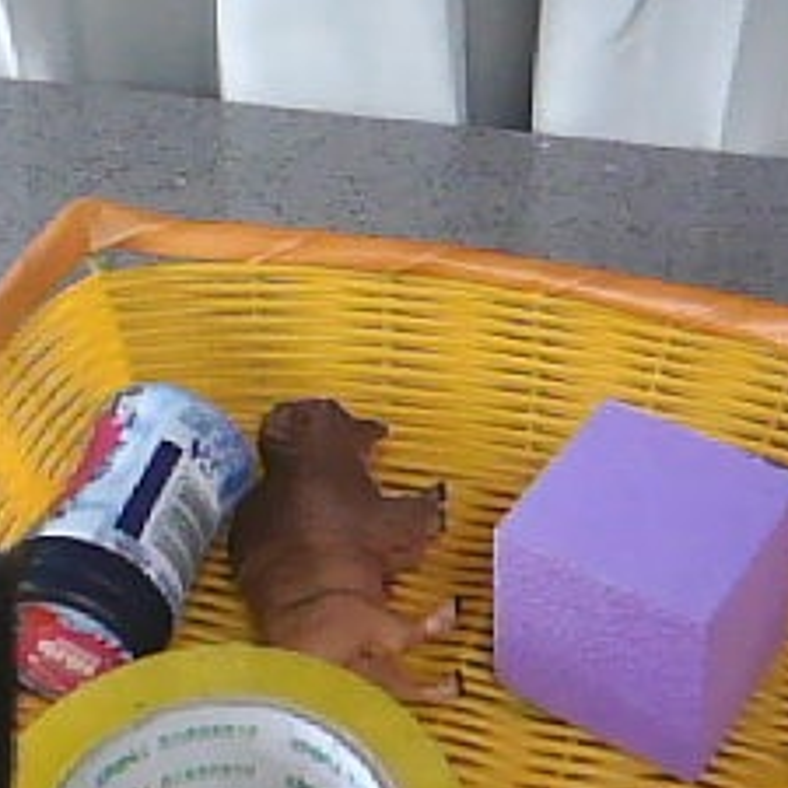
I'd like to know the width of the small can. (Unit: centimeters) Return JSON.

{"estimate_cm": 3.9}

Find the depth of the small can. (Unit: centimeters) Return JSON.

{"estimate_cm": 46.5}

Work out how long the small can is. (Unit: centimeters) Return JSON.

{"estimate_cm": 8.9}

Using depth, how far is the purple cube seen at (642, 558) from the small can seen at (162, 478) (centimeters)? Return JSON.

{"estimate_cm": 13.1}

